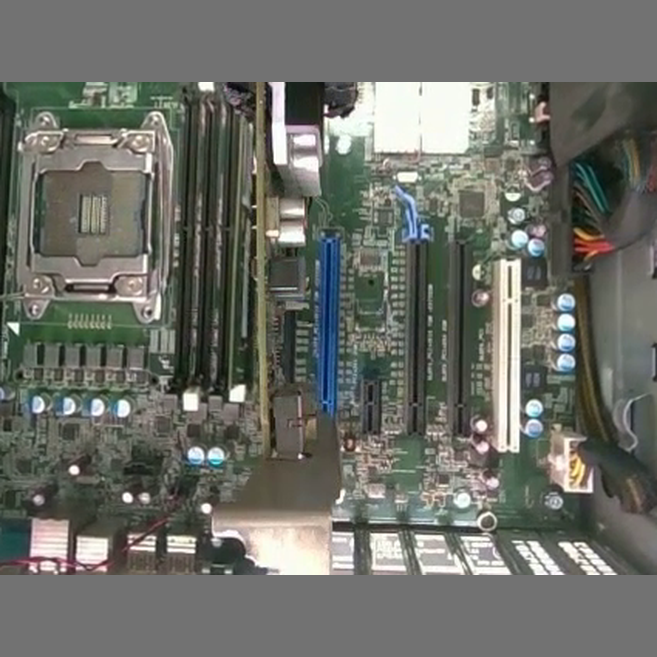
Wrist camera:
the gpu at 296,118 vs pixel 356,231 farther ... pixel 356,231
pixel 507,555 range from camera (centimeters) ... 26.0
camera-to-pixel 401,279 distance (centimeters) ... 28.7
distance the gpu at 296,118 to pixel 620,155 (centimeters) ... 14.6
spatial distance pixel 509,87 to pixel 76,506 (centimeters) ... 28.6
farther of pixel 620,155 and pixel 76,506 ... pixel 76,506
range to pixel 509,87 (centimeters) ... 28.3
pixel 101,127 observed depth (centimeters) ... 29.0
